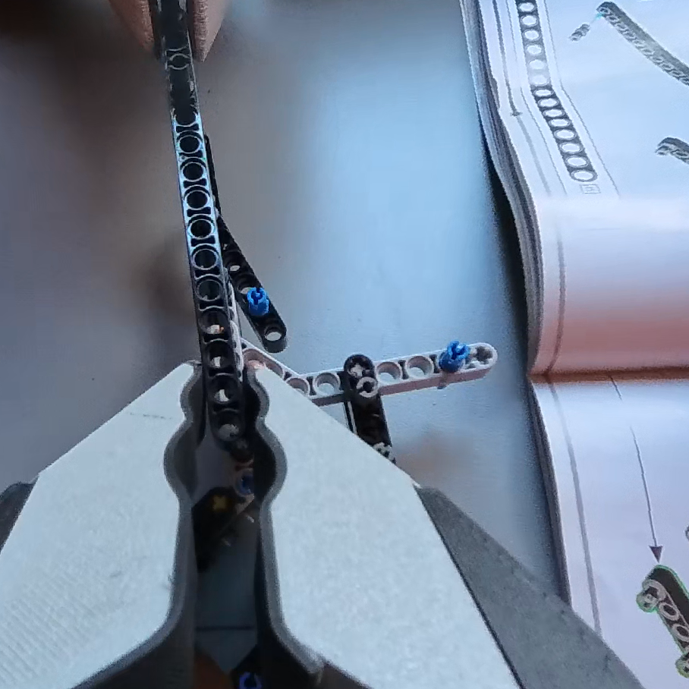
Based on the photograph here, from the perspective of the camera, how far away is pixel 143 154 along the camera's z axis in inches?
9.94

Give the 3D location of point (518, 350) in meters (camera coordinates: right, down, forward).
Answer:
(0.050, 0.004, 0.203)

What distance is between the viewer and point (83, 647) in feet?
0.201

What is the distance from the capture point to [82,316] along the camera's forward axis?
0.693ft

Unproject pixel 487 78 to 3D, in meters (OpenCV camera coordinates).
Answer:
(0.048, -0.095, 0.257)

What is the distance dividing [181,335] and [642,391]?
0.457ft

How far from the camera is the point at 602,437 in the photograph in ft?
0.596

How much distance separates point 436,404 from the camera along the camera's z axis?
0.193 metres

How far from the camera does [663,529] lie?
6.69 inches

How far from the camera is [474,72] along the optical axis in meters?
0.267

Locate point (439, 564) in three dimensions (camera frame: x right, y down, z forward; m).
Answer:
(0.012, 0.030, 0.083)

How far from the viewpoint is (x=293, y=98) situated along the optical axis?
0.869 feet

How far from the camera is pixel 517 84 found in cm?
25.1
